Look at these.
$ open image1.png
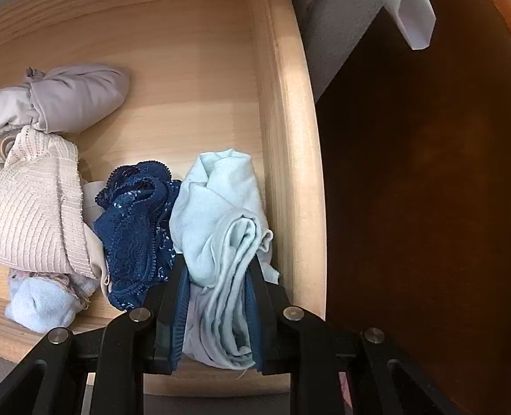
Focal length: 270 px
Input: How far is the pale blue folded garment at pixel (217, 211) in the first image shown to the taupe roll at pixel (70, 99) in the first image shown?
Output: 11.6 cm.
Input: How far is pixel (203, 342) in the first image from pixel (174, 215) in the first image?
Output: 6.1 cm.
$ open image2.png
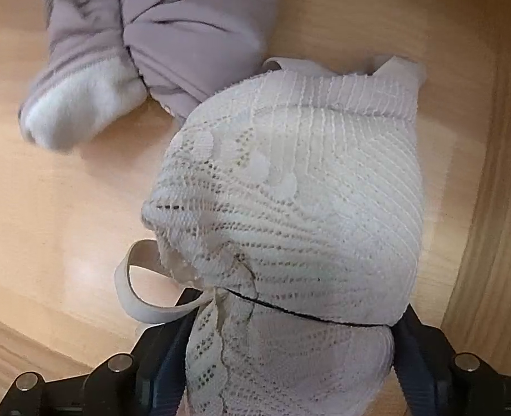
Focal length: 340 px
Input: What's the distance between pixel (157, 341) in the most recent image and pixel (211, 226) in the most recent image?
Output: 3.7 cm.
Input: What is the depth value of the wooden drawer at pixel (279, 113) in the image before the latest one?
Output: 12.6 cm.
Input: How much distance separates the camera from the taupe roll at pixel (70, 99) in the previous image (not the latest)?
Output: 12.9 cm.
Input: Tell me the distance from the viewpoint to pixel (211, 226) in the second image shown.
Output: 8.1 cm.
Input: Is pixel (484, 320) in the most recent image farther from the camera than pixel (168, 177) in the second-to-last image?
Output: Nope.
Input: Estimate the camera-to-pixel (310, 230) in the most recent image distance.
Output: 7.9 cm.
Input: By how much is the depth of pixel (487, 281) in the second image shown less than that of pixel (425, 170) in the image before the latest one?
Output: 8.6 cm.
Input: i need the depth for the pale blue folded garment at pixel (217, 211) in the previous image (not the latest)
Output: 12.1 cm.
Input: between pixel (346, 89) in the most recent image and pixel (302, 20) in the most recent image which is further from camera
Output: Pixel (302, 20) in the most recent image.
